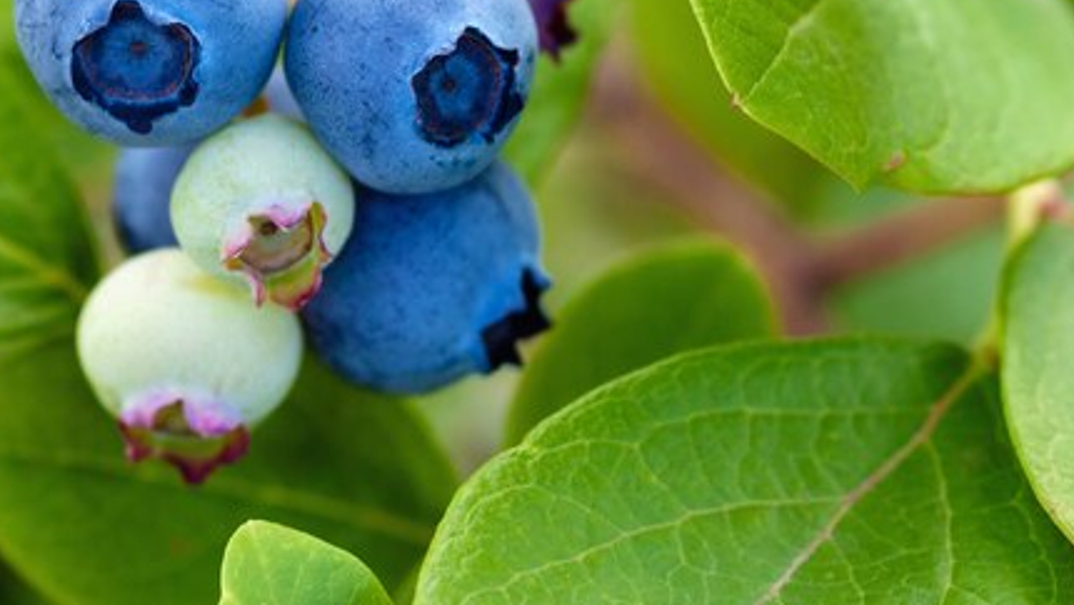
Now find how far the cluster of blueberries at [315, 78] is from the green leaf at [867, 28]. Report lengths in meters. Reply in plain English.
Roughly 0.033 metres.
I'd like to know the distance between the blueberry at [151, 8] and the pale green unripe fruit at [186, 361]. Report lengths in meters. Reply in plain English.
That's roughly 0.020 metres.
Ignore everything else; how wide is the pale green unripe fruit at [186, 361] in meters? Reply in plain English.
I'd say 0.011 metres.
